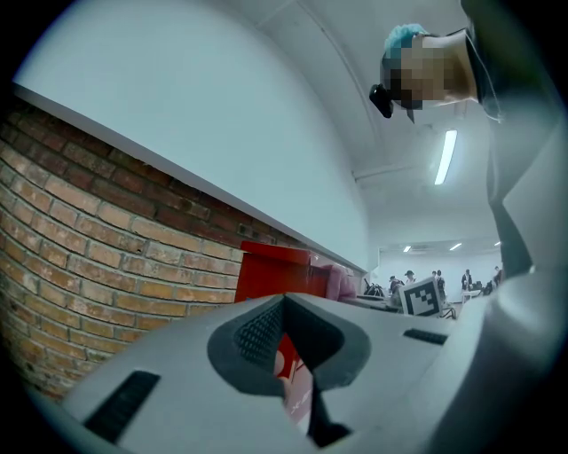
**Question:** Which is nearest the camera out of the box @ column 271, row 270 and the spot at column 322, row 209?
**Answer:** The box @ column 271, row 270.

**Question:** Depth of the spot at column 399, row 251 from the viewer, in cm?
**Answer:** 340 centimetres.

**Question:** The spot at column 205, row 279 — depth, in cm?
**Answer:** 42 centimetres.

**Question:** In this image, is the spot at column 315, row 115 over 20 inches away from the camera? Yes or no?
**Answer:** Yes.

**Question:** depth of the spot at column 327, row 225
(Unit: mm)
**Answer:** 907 millimetres.

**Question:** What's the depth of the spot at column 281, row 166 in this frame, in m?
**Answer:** 0.57 metres.

